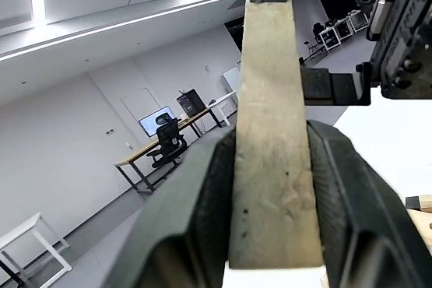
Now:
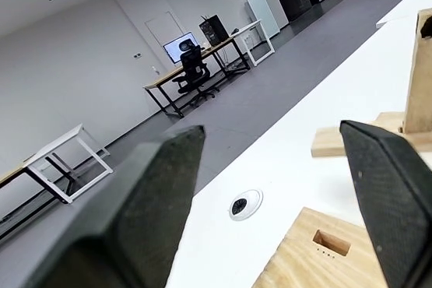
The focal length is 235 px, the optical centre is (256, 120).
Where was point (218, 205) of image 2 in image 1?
out of view
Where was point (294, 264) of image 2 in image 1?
out of view
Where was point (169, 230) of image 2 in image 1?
on the gripper
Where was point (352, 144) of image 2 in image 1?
on the gripper
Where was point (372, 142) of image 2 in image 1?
on the gripper
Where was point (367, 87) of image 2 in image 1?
hidden
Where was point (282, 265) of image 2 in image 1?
out of view
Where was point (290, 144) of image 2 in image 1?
hidden
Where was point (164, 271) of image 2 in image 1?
on the gripper
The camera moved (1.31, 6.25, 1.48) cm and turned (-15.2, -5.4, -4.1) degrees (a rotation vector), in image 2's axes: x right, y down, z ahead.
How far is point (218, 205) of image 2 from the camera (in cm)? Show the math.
Match in image 1: out of view, so can't triangulate
Depth ≈ 40.2 cm
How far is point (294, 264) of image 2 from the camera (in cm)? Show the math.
Match in image 1: out of view, so can't triangulate
Depth ≈ 22.4 cm
